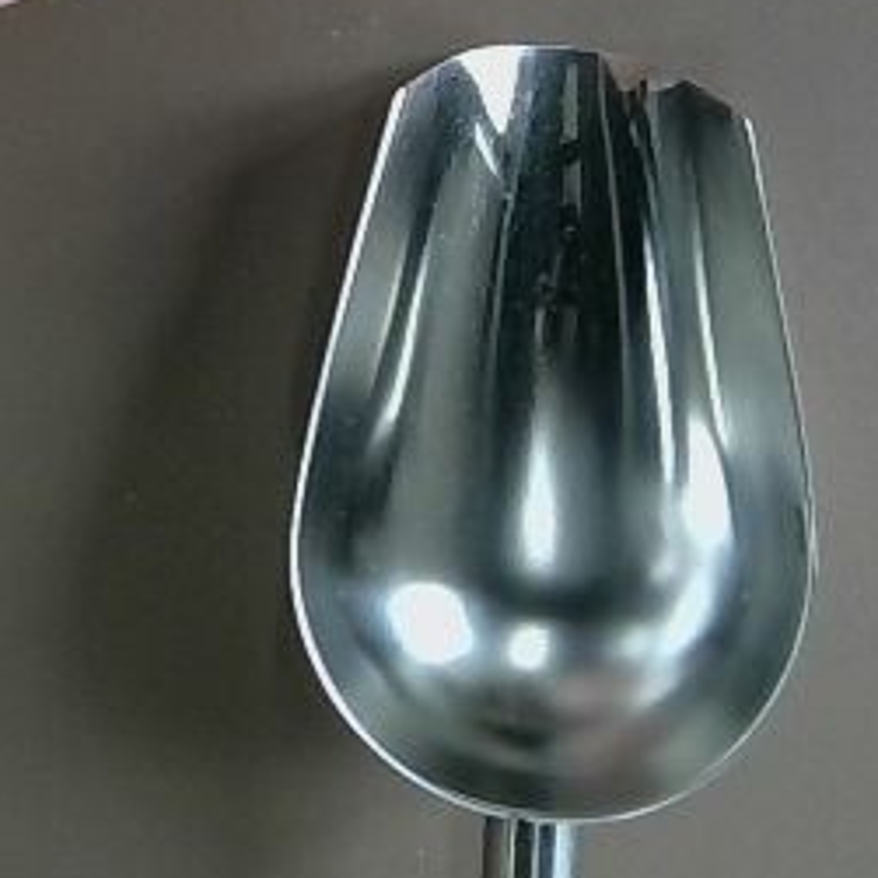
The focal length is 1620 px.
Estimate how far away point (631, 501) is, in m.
0.318
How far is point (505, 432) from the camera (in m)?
0.320
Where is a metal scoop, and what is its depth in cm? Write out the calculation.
Location: (550, 526)
Edges: (295, 557), (813, 557)
Size in pixels = 813 - 295 = 518 px
Real size: about 9.9 cm
Depth = focal length * real size / size in pixels = 1620 * 9.9 / 518 = 31.0 cm
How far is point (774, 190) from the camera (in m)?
0.341
